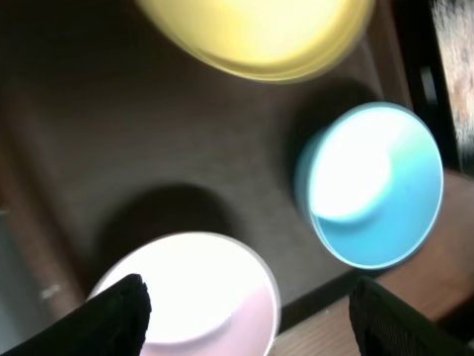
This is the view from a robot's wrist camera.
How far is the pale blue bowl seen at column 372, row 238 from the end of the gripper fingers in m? 0.201 m
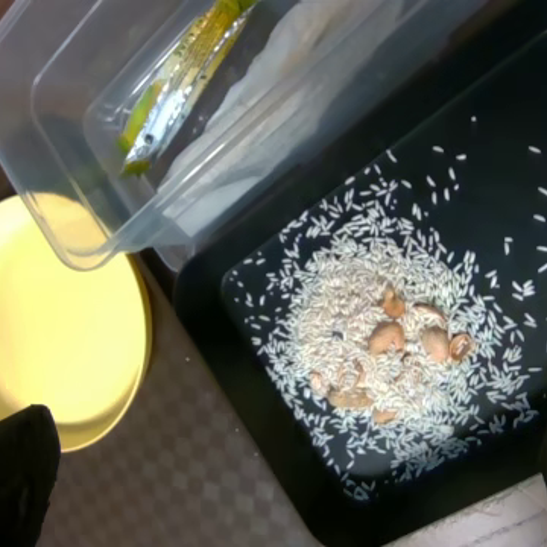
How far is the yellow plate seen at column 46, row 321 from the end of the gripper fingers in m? 0.332 m
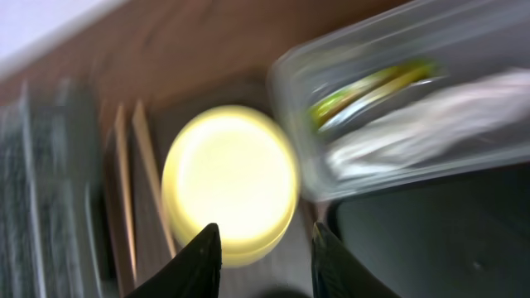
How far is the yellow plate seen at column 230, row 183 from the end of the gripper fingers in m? 0.261 m
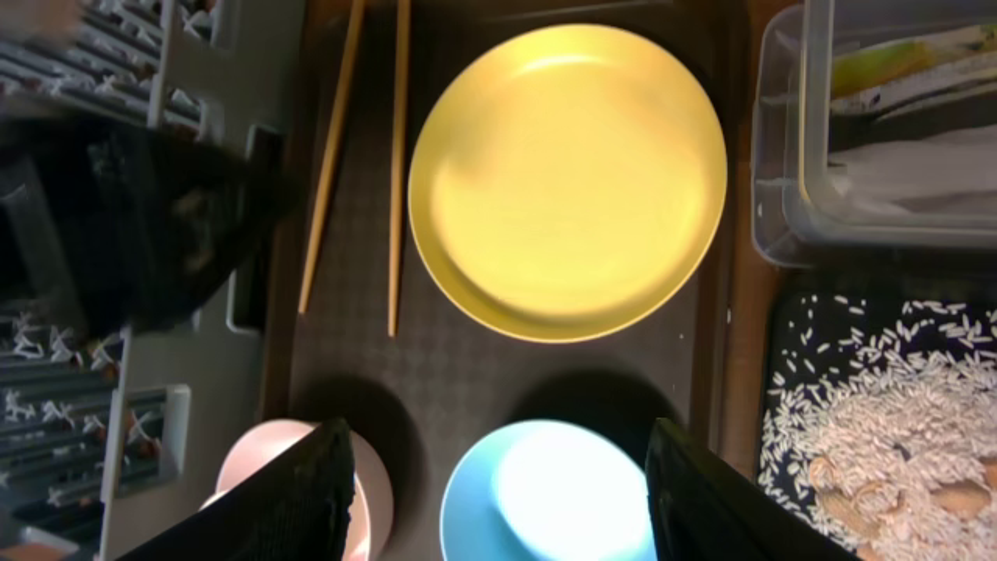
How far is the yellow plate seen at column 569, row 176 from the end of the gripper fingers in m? 0.237 m
